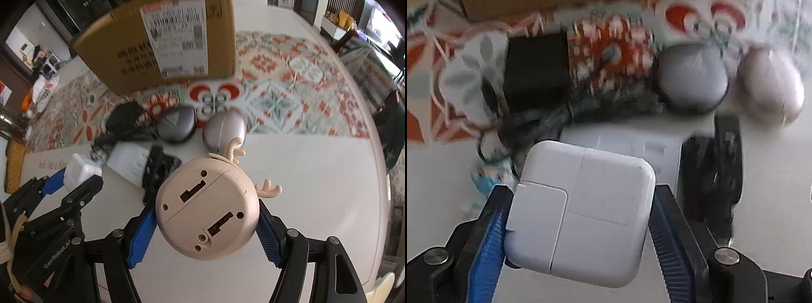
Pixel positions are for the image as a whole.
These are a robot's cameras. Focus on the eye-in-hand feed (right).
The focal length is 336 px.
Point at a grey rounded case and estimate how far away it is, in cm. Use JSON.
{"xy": [690, 76], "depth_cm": 20.2}
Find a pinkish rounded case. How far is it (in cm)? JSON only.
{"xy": [770, 87], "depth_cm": 20.1}
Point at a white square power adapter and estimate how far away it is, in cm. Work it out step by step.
Position in the image: (581, 212)
Edge pixels: (513, 199), (646, 228)
Span in pixels = sqrt((646 - 513)**2 + (228 - 199)**2) = 136 px
True span ~ 4.3 cm
Depth = focal length * true span / span in pixels = 336 * 4.3 / 136 = 10.6 cm
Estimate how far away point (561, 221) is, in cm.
9.9
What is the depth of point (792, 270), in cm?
16.8
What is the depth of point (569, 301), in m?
0.166
